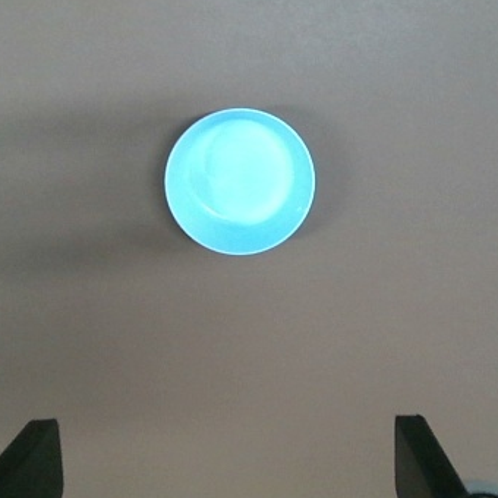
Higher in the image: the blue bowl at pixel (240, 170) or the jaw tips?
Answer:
The blue bowl at pixel (240, 170)
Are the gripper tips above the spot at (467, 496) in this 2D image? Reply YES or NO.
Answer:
YES
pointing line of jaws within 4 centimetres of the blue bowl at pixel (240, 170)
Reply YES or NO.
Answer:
NO
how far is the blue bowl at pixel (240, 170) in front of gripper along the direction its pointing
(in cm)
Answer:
Approximately 33.9 centimetres
